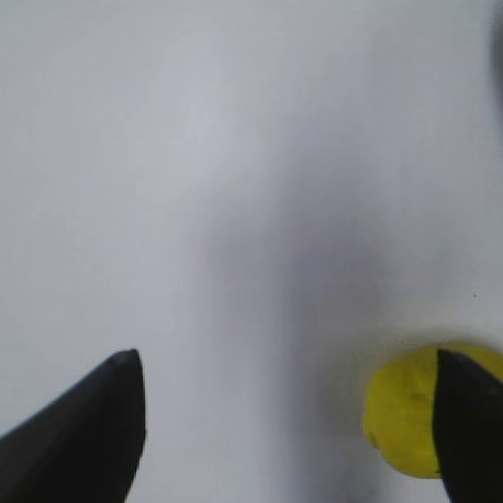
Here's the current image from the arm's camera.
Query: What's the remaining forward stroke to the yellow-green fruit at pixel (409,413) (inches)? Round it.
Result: 5
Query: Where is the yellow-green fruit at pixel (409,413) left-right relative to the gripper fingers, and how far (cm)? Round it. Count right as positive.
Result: 6
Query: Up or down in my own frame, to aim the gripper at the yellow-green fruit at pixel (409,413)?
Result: down
